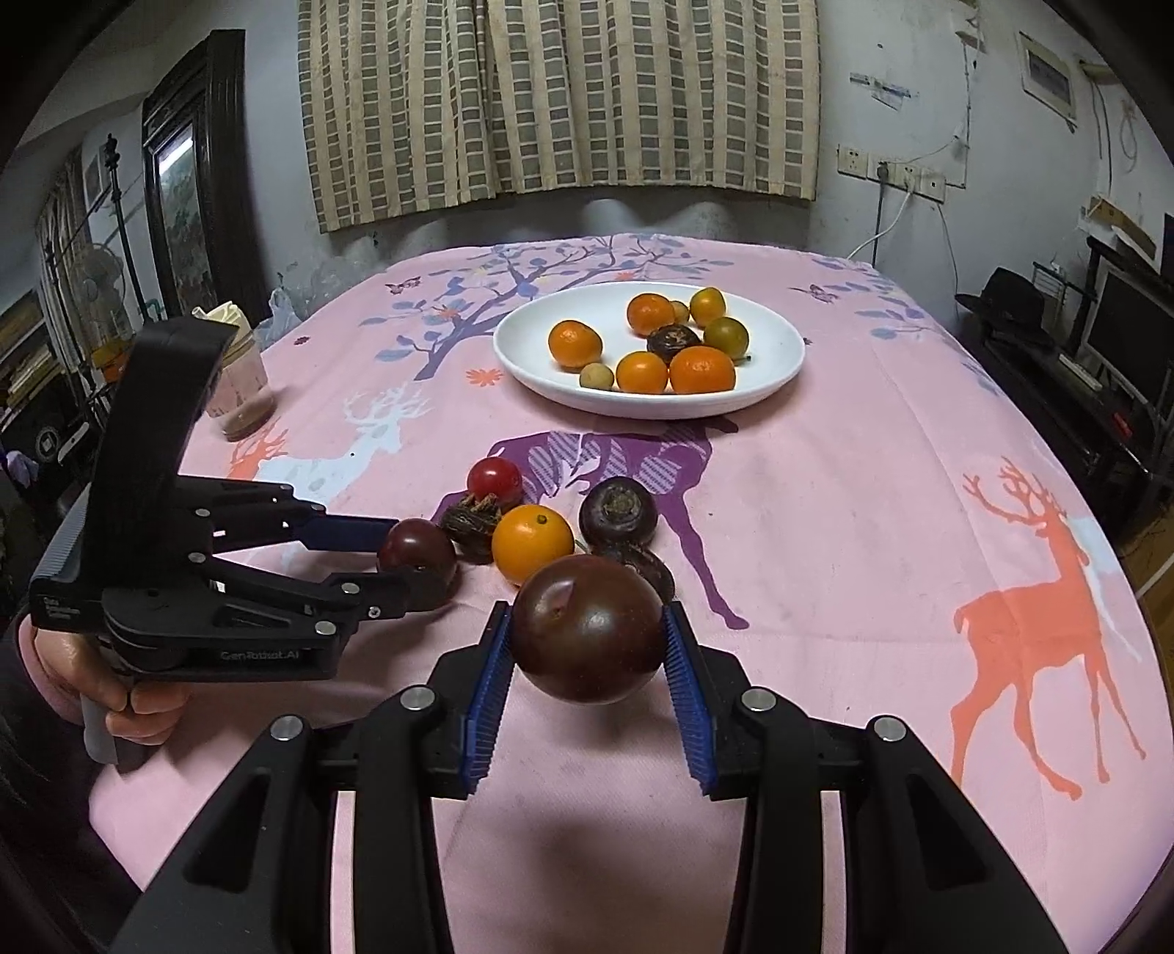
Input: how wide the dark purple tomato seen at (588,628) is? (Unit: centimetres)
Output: around 3.8 cm
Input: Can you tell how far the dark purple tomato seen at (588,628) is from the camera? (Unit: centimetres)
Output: around 10.2 cm
